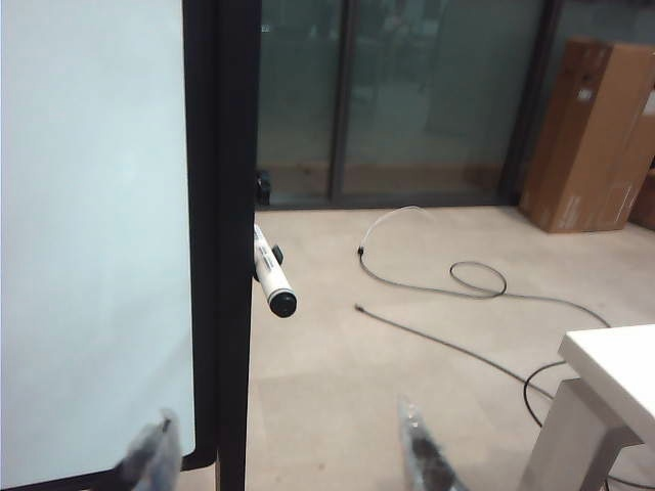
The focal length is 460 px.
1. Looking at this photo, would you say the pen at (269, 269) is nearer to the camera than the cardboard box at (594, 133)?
Yes.
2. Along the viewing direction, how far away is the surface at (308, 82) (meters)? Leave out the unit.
2.26
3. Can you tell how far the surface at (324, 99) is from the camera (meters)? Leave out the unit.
2.33
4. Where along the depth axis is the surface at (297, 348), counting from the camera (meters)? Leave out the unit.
1.51
